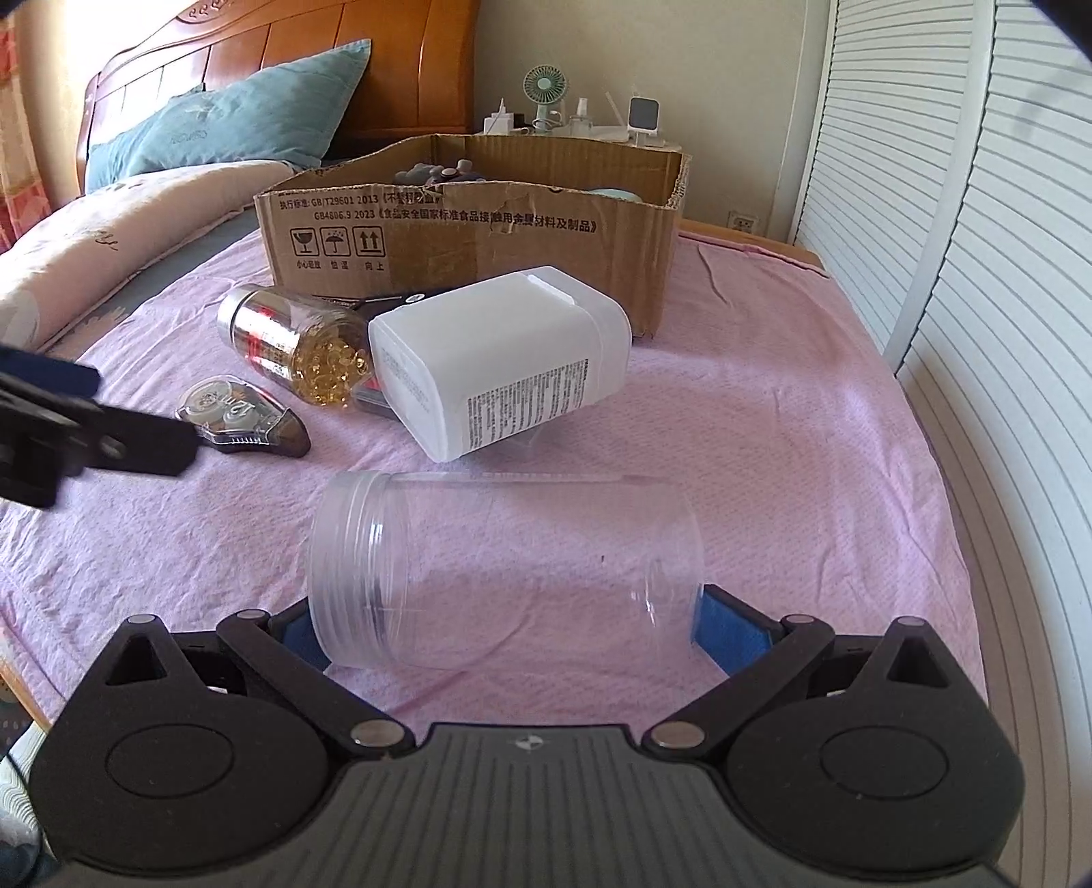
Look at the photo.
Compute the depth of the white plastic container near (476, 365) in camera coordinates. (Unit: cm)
16.0 centimeters
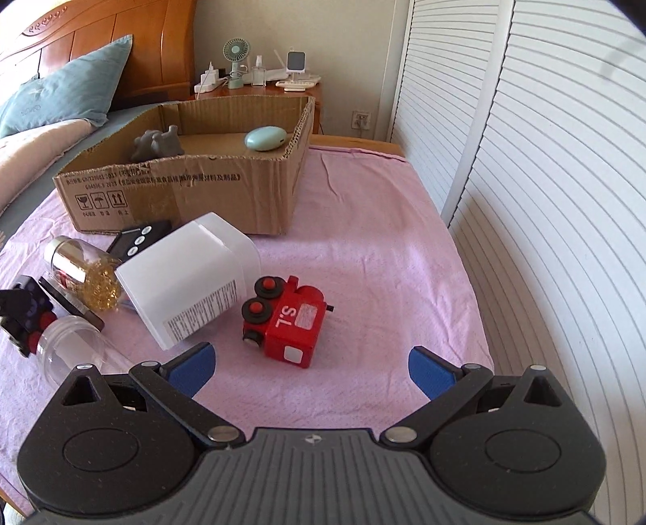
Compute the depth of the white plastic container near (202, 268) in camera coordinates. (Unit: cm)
16.8 centimeters
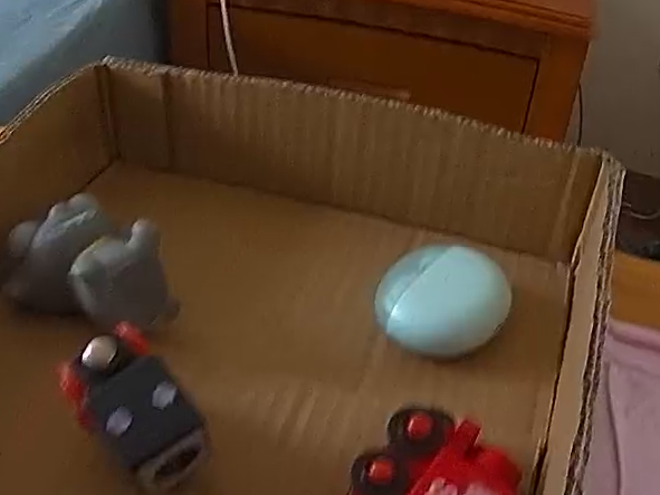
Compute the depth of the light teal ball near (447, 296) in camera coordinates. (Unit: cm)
32.2 centimeters
